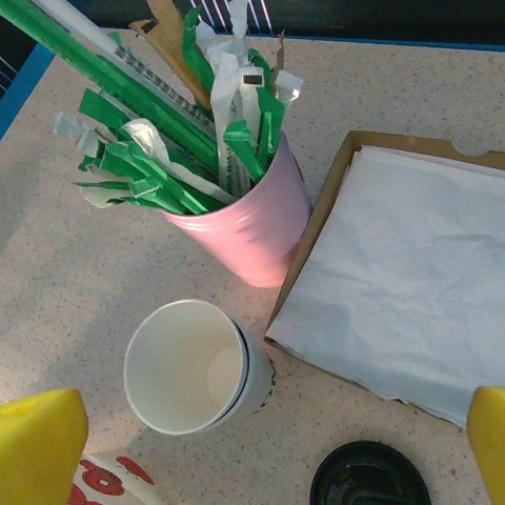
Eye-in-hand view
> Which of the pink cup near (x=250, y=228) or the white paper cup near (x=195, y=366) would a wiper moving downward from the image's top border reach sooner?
The pink cup
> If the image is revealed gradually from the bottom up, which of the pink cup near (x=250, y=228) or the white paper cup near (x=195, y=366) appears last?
The pink cup
